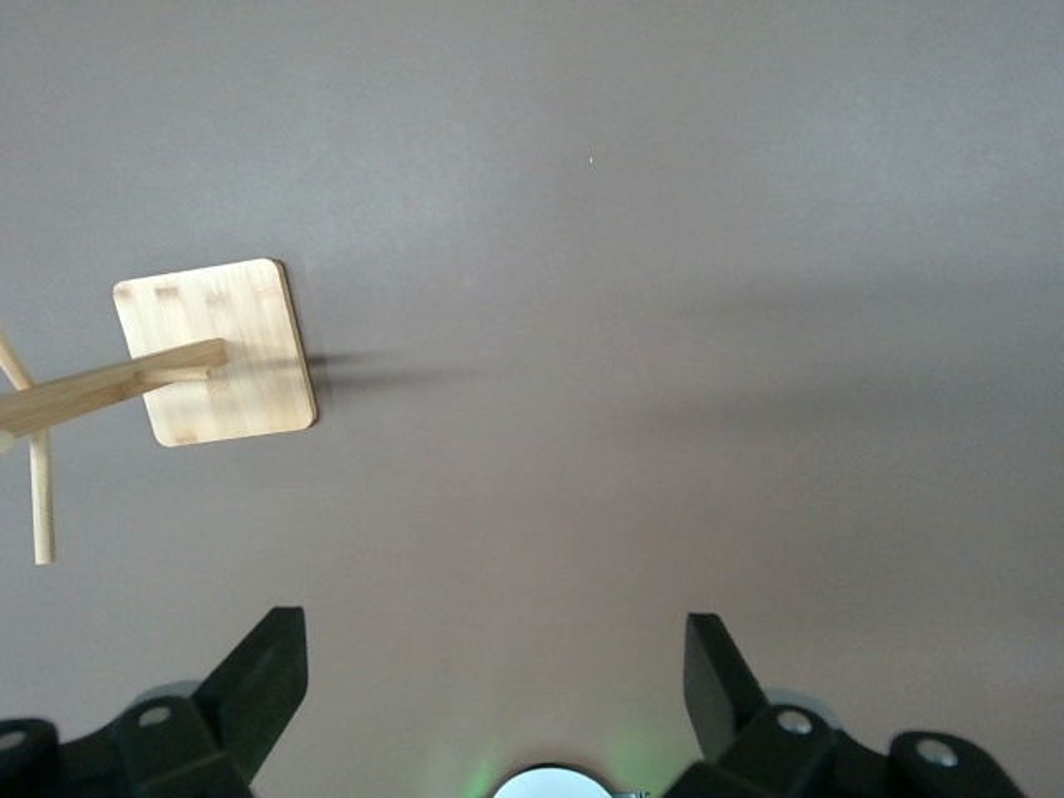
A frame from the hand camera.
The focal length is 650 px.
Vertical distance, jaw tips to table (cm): 44.2
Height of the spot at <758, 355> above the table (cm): 0.0
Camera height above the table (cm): 58.5
